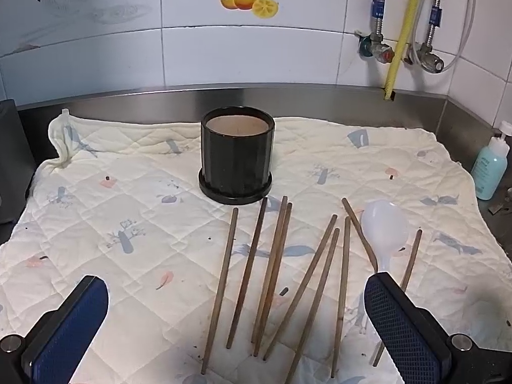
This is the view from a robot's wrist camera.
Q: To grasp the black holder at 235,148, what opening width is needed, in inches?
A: 3.7 in
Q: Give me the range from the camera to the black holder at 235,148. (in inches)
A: 15.6 in
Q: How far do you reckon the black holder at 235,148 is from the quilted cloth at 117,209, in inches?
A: 7.6 in
